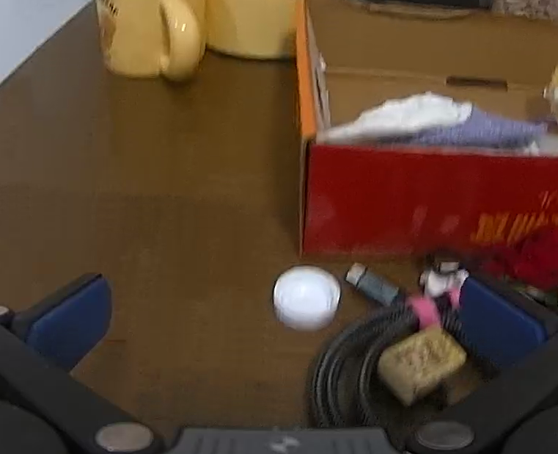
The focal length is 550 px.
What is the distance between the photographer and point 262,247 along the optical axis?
29.0cm

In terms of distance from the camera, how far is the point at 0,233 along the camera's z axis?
286mm

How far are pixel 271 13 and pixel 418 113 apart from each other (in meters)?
0.22

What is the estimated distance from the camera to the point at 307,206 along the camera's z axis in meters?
0.26

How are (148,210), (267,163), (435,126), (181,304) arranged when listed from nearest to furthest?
(181,304), (435,126), (148,210), (267,163)

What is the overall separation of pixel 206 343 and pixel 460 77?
0.34 m

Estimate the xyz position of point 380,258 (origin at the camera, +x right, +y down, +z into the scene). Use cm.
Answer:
(5.2, 1.7, 28.0)

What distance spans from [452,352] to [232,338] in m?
0.10

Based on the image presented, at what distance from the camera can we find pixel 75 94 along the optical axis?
1.361 feet

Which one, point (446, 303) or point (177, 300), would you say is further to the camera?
point (177, 300)

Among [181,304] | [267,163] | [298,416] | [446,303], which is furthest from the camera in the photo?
[267,163]

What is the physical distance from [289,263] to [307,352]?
0.186ft

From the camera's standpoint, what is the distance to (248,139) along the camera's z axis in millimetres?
371

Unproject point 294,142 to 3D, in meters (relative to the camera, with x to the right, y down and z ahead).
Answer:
(0.011, -0.058, 0.371)

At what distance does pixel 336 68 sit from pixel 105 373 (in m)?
0.32

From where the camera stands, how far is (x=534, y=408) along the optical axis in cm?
6.9

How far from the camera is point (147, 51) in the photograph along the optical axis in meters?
0.42

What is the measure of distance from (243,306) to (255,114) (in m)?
0.18

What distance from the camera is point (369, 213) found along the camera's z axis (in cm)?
25.7

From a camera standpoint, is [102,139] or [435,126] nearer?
[435,126]

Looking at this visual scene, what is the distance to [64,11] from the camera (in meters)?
0.71

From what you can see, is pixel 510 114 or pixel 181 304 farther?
pixel 510 114

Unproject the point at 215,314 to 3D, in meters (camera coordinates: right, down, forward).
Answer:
(-0.030, 0.041, 0.254)
